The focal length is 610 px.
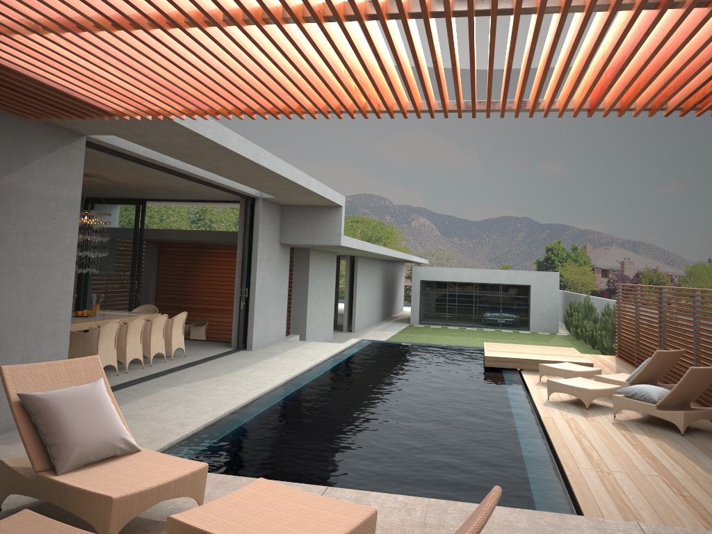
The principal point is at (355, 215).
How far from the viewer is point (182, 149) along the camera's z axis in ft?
26.4

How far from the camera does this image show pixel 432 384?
10.1 metres

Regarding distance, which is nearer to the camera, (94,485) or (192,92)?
(94,485)

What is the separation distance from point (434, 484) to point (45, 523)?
3.38 metres

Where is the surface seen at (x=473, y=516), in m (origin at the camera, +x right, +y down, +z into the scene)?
(0.37, 0.94, 1.93)

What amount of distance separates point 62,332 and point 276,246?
7529 millimetres

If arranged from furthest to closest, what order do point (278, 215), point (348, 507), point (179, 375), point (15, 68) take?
point (278, 215) → point (179, 375) → point (15, 68) → point (348, 507)

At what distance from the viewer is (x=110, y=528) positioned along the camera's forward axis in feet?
10.3

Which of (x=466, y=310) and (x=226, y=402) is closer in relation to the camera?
(x=226, y=402)

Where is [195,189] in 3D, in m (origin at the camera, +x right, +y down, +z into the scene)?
(-3.24, -0.52, 12.35)

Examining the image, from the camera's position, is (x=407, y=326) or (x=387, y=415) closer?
(x=387, y=415)

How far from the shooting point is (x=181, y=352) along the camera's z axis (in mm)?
12175

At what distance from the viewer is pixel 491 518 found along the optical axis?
3.82 m

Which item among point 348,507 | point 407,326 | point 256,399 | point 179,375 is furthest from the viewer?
point 407,326

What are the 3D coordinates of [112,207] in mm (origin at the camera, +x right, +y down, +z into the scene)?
(-5870, -190, 14841)

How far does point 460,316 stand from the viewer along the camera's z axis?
2913cm

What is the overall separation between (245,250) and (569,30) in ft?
34.1

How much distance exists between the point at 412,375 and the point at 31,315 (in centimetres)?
638

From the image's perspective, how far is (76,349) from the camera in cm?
907

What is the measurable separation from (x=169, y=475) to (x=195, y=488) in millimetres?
200

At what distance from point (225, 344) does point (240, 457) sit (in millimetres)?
8077

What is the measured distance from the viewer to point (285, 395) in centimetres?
868

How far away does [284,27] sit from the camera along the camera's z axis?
3.30m
